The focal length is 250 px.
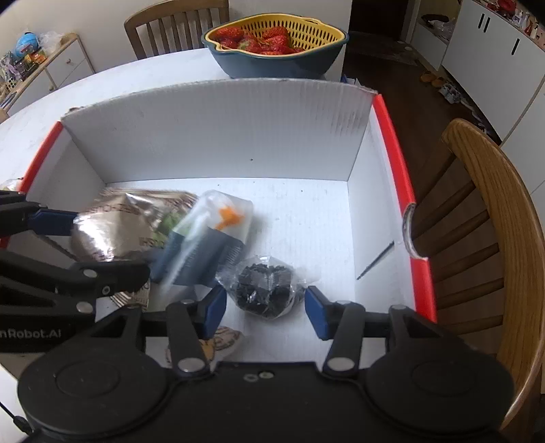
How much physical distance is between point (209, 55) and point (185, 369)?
0.50 m

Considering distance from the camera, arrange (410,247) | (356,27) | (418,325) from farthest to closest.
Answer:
(356,27) > (410,247) > (418,325)

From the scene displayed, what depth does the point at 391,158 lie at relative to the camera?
0.13m

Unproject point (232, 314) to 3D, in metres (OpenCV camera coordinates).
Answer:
(-0.027, 0.065, 0.193)

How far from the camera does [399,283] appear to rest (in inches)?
4.62

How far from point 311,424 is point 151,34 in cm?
128.3

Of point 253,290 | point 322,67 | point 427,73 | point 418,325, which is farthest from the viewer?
point 427,73

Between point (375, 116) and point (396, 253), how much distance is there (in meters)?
0.10

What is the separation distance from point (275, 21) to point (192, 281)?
0.42 metres

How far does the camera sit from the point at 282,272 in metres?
0.15

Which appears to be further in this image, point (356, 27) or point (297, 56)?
point (356, 27)

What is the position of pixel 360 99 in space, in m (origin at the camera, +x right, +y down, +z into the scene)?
(0.067, -0.096, 0.156)

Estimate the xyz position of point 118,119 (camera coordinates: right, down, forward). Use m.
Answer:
(-0.129, -0.099, 0.178)

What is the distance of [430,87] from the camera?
1.60m

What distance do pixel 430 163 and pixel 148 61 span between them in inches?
23.47

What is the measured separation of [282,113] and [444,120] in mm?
1940

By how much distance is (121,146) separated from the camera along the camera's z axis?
8.17 inches

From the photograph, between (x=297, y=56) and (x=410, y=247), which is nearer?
(x=410, y=247)

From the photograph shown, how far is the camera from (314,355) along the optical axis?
0.18 metres

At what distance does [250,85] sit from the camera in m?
0.16

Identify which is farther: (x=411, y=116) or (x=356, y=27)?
(x=356, y=27)

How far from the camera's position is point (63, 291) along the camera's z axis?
0.255 ft

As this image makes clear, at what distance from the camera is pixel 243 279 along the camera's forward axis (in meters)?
0.15
